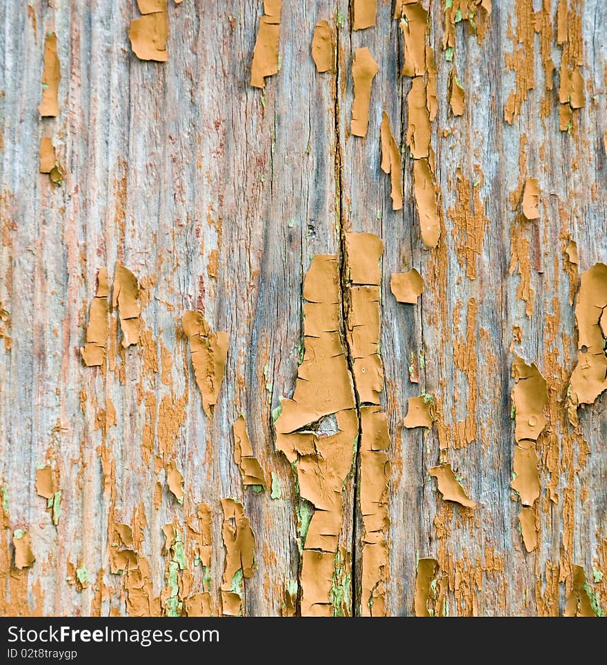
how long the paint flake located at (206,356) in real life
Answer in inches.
In real life, the paint flake located at (206,356) is about 1.0 inches long.

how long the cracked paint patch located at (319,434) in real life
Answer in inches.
In real life, the cracked paint patch located at (319,434) is about 3.4 inches long.

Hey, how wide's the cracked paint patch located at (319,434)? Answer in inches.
The width of the cracked paint patch located at (319,434) is 0.8 inches.

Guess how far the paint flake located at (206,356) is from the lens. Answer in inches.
The z-distance from the camera to the paint flake located at (206,356) is 7.8 inches.

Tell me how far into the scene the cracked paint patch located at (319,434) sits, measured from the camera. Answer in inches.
The cracked paint patch located at (319,434) lies at roughly 7.8 inches from the camera.

